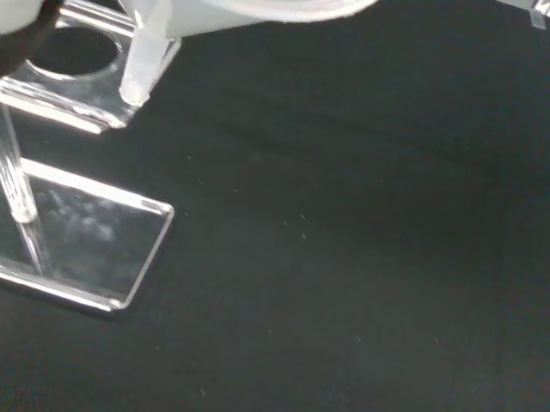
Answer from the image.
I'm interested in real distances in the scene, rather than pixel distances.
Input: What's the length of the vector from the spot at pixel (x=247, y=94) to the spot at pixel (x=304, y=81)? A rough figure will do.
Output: 0.07 m.
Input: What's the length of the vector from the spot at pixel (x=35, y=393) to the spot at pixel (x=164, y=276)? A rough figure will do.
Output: 0.11 m.
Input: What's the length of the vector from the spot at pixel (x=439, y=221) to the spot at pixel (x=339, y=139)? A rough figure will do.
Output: 0.12 m.
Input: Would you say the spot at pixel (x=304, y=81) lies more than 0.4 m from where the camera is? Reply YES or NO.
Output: YES.
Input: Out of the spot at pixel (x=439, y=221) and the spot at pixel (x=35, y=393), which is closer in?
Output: The spot at pixel (x=35, y=393).
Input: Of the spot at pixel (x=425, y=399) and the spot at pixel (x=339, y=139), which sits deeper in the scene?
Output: The spot at pixel (x=339, y=139).
